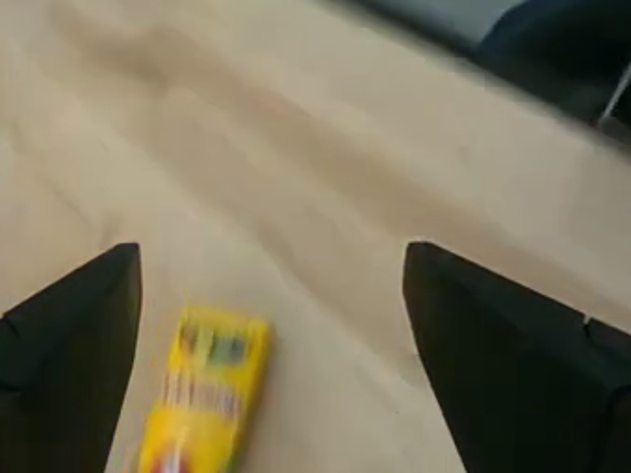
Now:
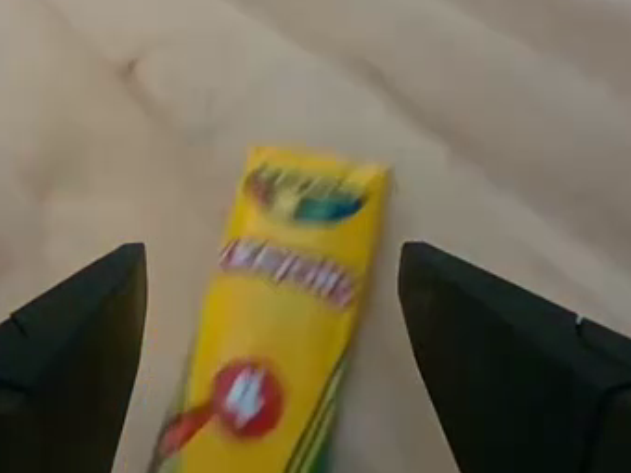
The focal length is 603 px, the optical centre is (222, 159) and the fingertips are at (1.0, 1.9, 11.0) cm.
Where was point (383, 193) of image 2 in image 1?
[266, 343]
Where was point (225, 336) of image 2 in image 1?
[161, 443]
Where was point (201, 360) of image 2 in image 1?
[145, 457]
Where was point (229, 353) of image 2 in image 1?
[163, 454]
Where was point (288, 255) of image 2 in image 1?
[202, 388]
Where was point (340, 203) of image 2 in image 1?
[237, 350]
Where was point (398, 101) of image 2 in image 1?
[288, 265]
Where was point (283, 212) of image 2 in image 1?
[200, 358]
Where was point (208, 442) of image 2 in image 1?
out of view
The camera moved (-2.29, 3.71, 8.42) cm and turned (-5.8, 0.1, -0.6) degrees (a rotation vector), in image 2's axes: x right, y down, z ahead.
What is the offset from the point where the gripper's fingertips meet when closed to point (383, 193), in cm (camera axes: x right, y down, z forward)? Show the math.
Same point in image 1: (266, 343)
Lens distortion: small
With the camera's turn undone = (266, 343) rotated by (5.8, -0.1, 0.6) degrees = (262, 278)
Disparity in x = 262 - 383 = -121 px
Pixels from centre = 262 - 222 = 40 px
Depth = (focal length * move right - pixels from centre * move ahead) / disparity = (603 * (-2.29) - 40 * 8.42) / (-121) = (-1380.87 - 336.8) / (-121) = -1717.67 / (-121) = 14.2 cm
Right of the camera = (x - centre x) * depth / focal length = (383 - 222) * 14.2 / 603 = 3.8 cm
Down from the camera = (y - centre y) * depth / focal length = (193 - 159) * 14.2 / 603 = 0.8 cm
Offset = (right, down, depth) - fingertips = (3.8, 0.8, 14.2) - (1.0, 1.9, 11.0) = (2.8, -1.1, 3.2) cm
If I closed now, would that point be between the fingertips? no
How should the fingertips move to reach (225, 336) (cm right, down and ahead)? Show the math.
Same point in image 1: (161, 443)
Lens distortion: small
With the camera's turn undone = (161, 443) rotated by (5.8, -0.1, 0.6) degrees = (160, 371)
Disparity in x = 160 - 225 = -65 px
Pixels from centre = 160 - 222 = -62 px
Depth = (focal length * move right - pixels from centre * move ahead) / disparity = (603 * (-2.29) - (-62) * 8.42) / (-65) = (-1380.87 - (-522.04)) / (-65) = -858.83 / (-65) = 13.2 cm
Right of the camera = (x - centre x) * depth / focal length = (225 - 222) * 13.2 / 603 = 0.1 cm
Down from the camera = (y - centre y) * depth / focal length = (336 - 159) * 13.2 / 603 = 3.9 cm
Offset = (right, down, depth) - fingertips = (0.1, 3.9, 13.2) - (1.0, 1.9, 11.0) = (-0.9, 2.0, 2.2) cm
If I closed now, would that point be between the fingertips? no
